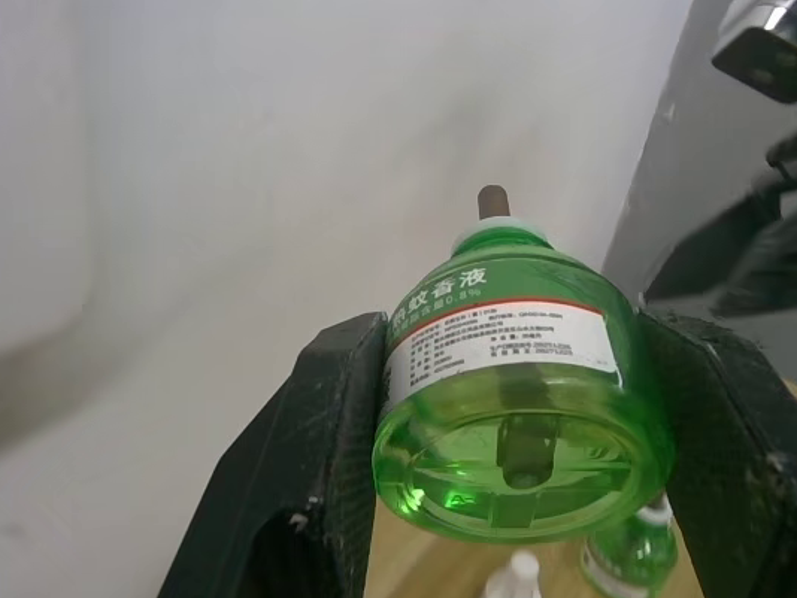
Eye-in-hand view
Q: To blur out the green bottle located at column 521, row 428 for privacy, which half of the image should I blur, right or left?
A: right
Q: Which side edge of the image, left or right, would the green bottle located at column 521, row 428 reach if pushed sideways along the longest route out?
A: left
